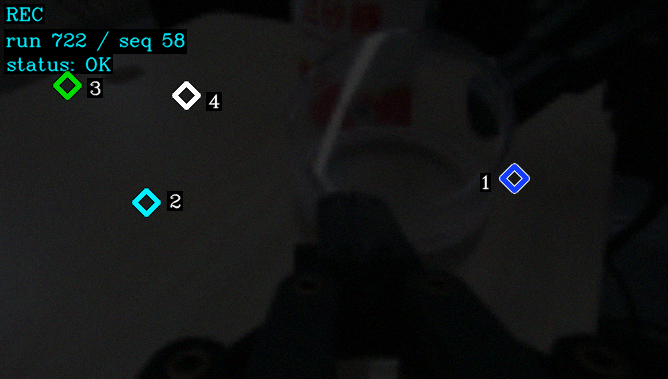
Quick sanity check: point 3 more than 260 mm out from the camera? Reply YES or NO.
YES
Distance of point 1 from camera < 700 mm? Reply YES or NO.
YES
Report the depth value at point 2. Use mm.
approximately 280 mm
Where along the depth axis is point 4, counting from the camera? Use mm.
approximately 415 mm
